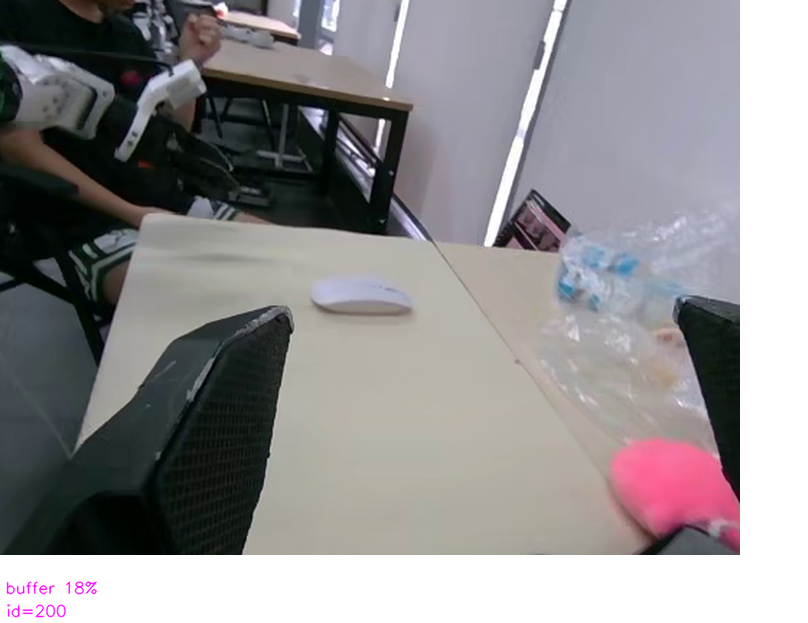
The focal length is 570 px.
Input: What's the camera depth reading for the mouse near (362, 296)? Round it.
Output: Approximately 0.61 metres.
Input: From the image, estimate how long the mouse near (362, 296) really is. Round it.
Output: Approximately 0.11 metres.
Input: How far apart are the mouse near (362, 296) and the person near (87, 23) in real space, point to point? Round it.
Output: Approximately 0.83 metres.
